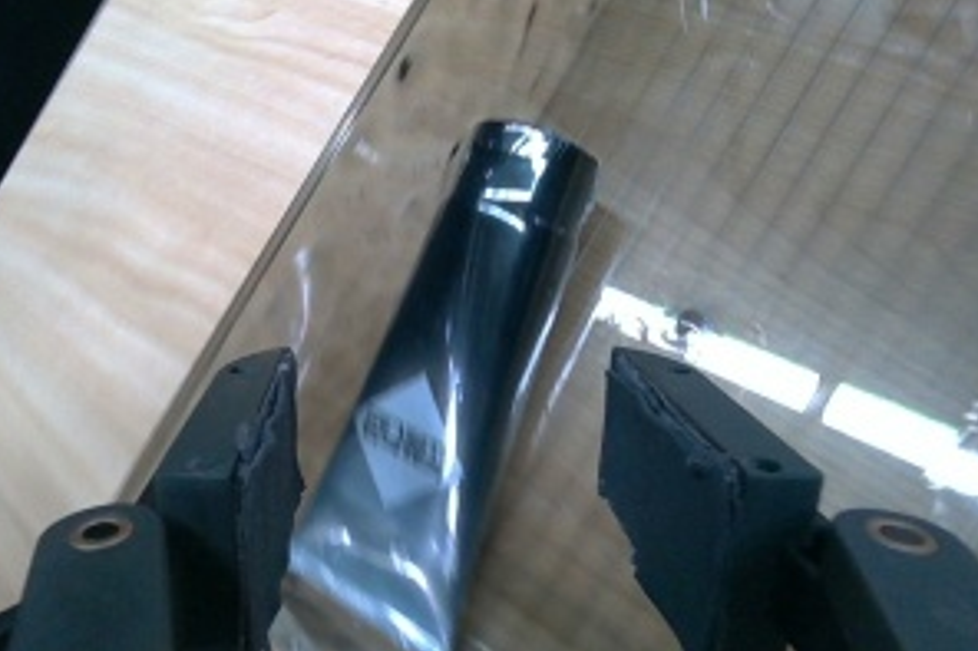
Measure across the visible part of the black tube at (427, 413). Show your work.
Real size ~ 14.4 cm
Opposite edges: (367, 618), (514, 124)
Size in the image = sqrt((514 - 367)**2 + (618 - 124)**2) = 515 px
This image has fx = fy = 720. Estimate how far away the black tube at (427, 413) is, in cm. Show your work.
Depth = focal length * real size / size in the image = 720 * 14.4 / 515 = 20.1 cm
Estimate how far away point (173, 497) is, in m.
0.07
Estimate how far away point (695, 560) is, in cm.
7.7
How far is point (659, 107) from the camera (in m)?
0.21
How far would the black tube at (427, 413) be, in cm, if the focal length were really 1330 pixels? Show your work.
Depth = focal length * real size / size in the image = 1330 * 14.4 / 515 = 37.2 cm
